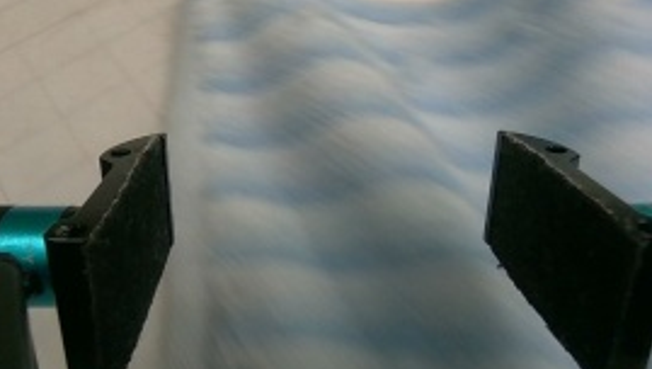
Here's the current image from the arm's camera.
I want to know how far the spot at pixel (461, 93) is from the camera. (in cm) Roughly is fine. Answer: ~16 centimeters
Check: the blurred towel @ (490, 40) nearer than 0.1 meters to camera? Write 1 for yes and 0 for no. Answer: 0
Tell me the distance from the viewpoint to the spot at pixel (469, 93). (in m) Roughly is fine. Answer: ~0.16 meters
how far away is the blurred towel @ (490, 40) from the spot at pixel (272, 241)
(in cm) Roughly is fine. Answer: ~10 centimeters
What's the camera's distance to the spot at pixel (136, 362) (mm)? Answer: ~121 millimeters
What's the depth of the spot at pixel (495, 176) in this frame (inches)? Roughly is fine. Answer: ~4 inches
